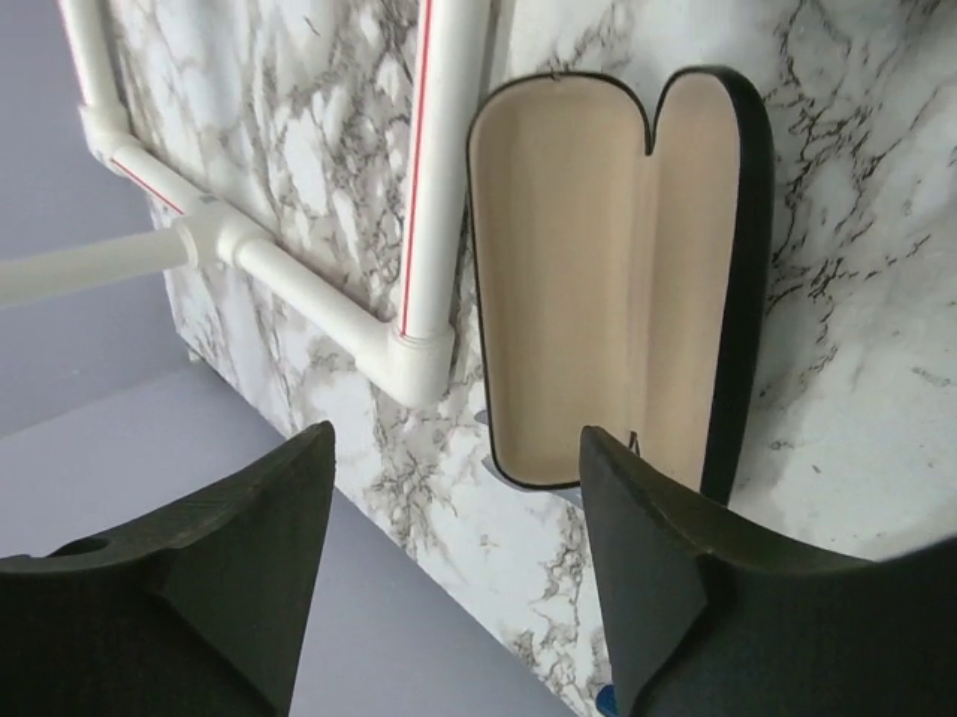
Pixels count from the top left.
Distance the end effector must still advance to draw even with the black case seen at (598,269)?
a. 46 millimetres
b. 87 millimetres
b
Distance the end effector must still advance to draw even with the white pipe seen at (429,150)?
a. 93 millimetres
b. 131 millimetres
b
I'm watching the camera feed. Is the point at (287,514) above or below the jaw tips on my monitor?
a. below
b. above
a
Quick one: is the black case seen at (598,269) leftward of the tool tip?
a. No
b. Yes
a
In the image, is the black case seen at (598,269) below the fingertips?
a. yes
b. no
b
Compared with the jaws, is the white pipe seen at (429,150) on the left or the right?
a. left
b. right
a
